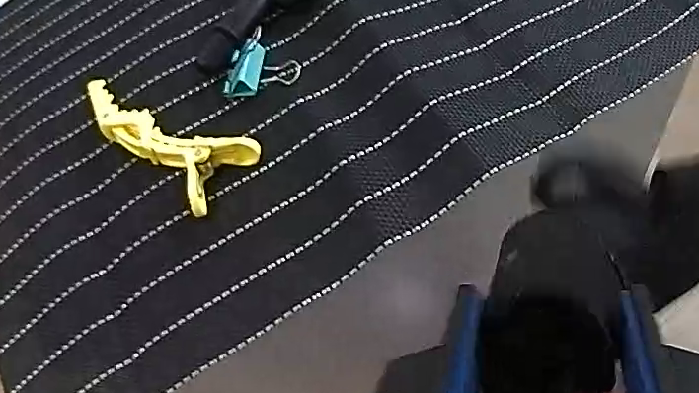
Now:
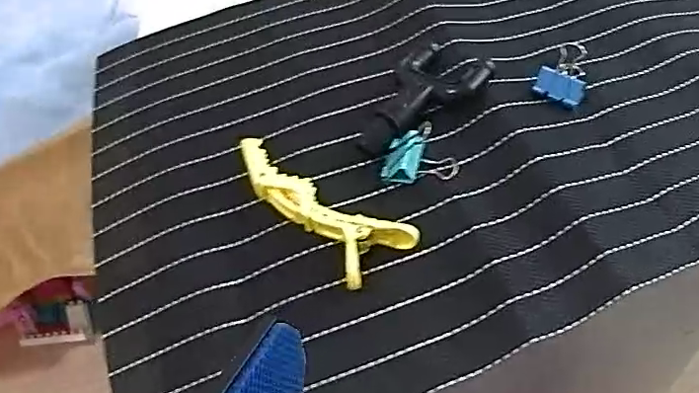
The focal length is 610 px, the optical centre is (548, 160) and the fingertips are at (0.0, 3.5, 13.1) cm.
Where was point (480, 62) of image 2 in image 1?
out of view
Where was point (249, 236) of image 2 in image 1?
[101, 183]
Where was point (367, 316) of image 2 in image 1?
[217, 243]
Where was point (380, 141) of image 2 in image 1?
[221, 57]
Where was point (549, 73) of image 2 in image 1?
out of view
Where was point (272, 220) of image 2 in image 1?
[122, 161]
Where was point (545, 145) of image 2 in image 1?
[392, 31]
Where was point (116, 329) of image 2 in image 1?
out of view
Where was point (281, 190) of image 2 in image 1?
[124, 126]
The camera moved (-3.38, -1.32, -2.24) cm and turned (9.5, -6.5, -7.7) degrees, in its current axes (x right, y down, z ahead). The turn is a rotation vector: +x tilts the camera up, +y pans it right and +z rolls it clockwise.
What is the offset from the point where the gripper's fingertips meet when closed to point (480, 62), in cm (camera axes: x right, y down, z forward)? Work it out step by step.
In image 1: out of view, so can't triangulate
Depth by eye ≈ 33.7 cm
Right of the camera = (x - centre x) * depth / focal length = (480 - 548) * 33.7 / 610 = -3.8 cm
Down from the camera = (y - centre y) * depth / focal length = (62 - 160) * 33.7 / 610 = -5.4 cm
From the fingertips = (right, down, depth) - fingertips = (-3.8, -5.4, 33.7) - (0.0, 3.5, 13.1) = (-3.8, -8.9, 20.6) cm
Would the fingertips close on that exact spot? no
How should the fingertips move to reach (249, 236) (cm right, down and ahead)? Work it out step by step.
In image 1: (101, 183)
Lens distortion: too large to triangulate
Depth by eye ≈ 25.2 cm
Right of the camera ≈ -13.6 cm
Down from the camera ≈ 3.5 cm
From the fingertips = (right, down, depth) - fingertips = (-13.6, 3.5, 25.2) - (0.0, 3.5, 13.1) = (-13.6, 0.0, 12.1) cm
Would the fingertips close on that exact spot? no
